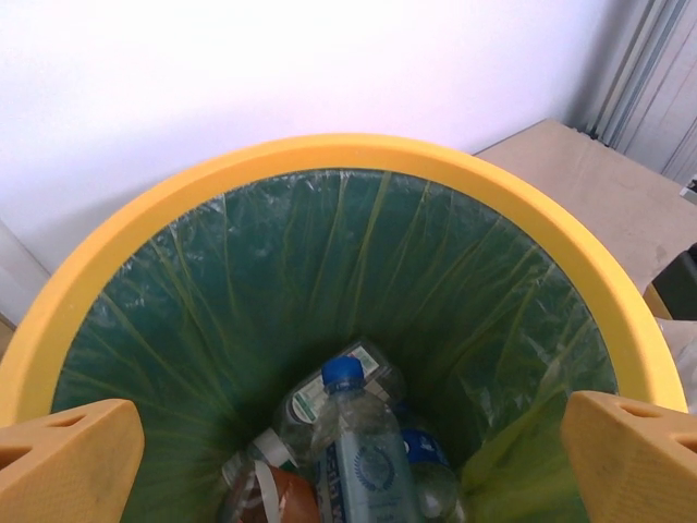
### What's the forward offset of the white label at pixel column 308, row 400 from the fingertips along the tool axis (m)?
about 0.192 m

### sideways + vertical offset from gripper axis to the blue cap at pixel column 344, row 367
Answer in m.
left 0.002 m, down 0.146 m

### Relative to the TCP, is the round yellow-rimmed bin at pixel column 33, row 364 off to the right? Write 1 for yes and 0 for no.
0

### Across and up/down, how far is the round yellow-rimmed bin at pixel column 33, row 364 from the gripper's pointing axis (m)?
left 0.132 m, down 0.045 m

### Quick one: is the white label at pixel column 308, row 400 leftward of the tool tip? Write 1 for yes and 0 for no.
1

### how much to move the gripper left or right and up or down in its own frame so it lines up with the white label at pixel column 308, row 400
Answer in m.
left 0.031 m, down 0.185 m

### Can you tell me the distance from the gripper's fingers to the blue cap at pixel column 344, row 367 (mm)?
about 238 mm

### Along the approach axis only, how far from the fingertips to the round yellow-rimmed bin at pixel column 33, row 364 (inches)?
about 2.7 in

